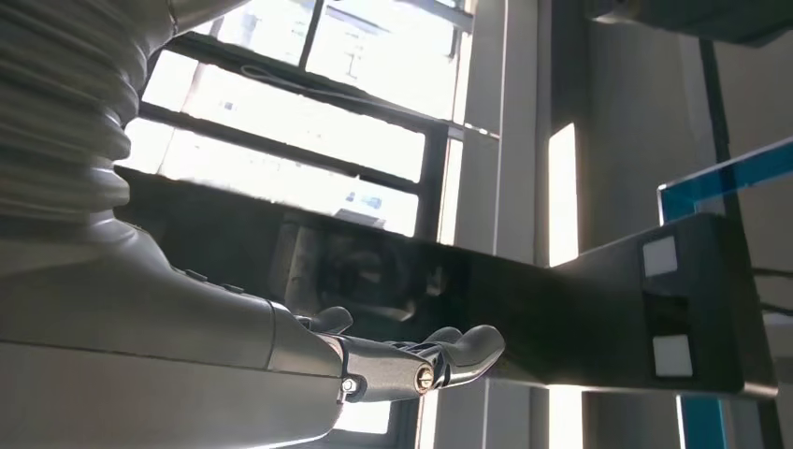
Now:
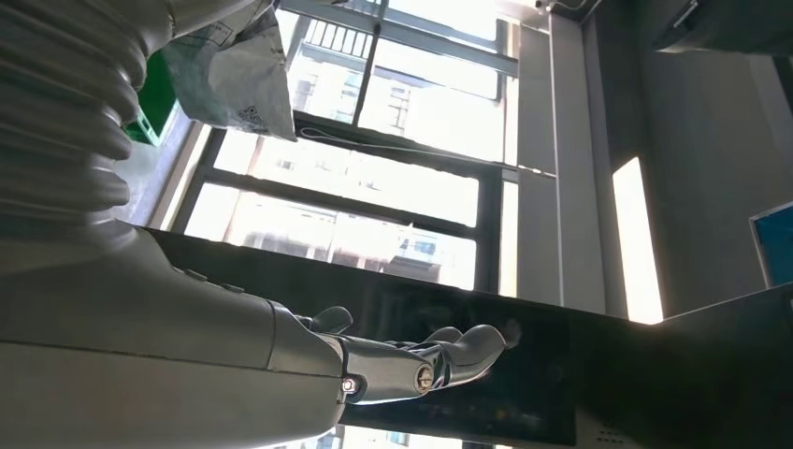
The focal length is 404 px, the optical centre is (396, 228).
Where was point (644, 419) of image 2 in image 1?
[529, 345]
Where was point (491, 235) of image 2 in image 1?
[433, 191]
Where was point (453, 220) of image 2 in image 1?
[398, 175]
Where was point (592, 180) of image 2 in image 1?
[533, 143]
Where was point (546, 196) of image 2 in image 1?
[489, 157]
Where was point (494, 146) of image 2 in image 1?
[444, 102]
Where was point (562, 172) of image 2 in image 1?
[505, 134]
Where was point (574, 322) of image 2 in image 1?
[479, 262]
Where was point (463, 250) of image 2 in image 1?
[406, 204]
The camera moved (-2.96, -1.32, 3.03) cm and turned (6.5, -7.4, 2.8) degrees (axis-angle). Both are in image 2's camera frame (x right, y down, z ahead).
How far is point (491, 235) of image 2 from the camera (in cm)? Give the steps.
Same point in image 1: (433, 191)
Lens distortion: small
Corrected for the turn = (433, 191) rotated by (-6.5, 7.4, -2.8) degrees = (486, 234)
Shift in x = 486 - 491 = -5 px, too small to triangulate
Depth ≈ 325.4 cm
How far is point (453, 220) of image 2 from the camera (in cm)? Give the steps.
Same point in image 1: (398, 175)
Lens distortion: small
Corrected for the turn = (398, 175) rotated by (-6.5, 7.4, -2.8) degrees = (449, 220)
Shift in x = 449 - 453 = -4 px, too small to triangulate
Depth ≈ 323.4 cm
